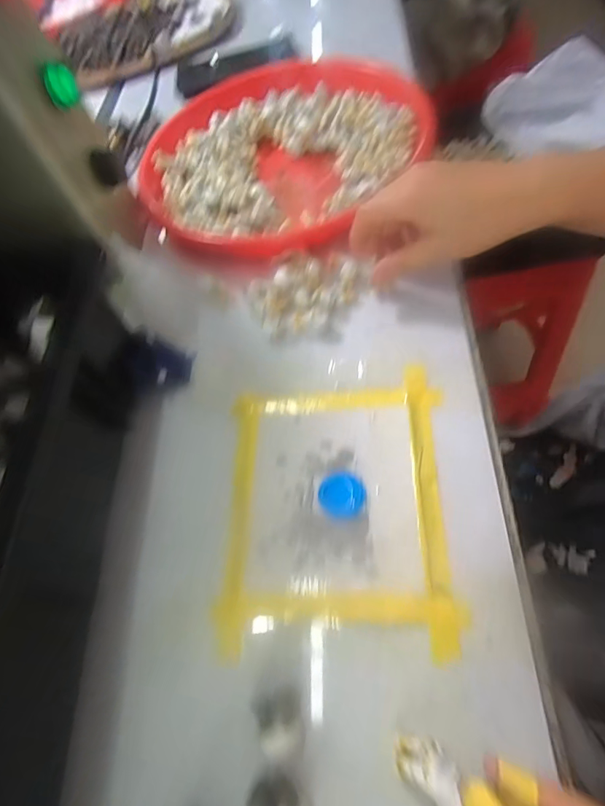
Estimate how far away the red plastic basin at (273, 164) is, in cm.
44.5
